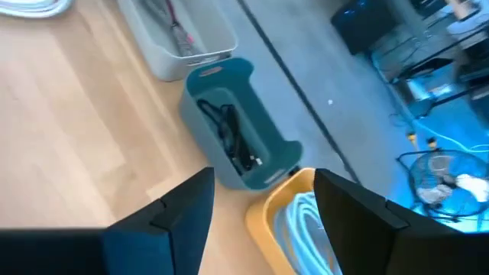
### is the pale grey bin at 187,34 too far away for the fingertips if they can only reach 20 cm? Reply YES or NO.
YES

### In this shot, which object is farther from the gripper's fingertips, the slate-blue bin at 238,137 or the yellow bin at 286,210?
slate-blue bin

